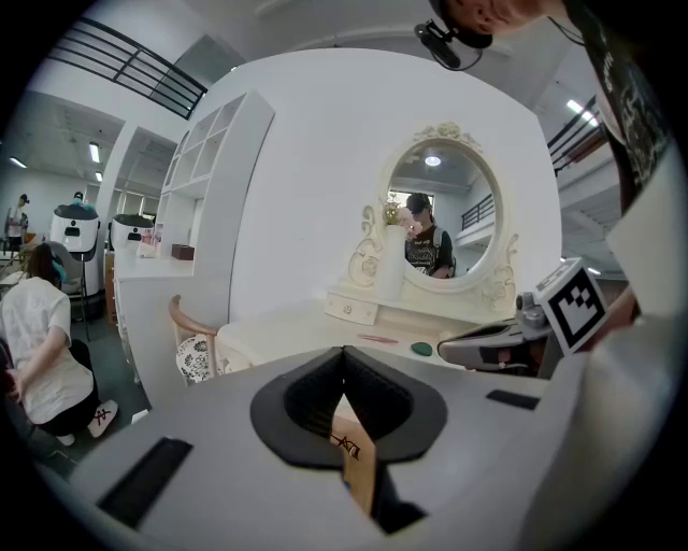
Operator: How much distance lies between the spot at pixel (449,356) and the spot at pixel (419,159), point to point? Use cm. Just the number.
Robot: 72.4
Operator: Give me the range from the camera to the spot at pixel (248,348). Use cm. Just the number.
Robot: 26.3
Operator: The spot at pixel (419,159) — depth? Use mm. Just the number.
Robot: 562
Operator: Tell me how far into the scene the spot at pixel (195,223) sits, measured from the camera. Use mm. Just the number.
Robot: 992
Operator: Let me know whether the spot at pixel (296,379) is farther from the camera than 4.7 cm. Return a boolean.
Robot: true
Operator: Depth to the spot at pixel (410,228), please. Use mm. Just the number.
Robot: 499
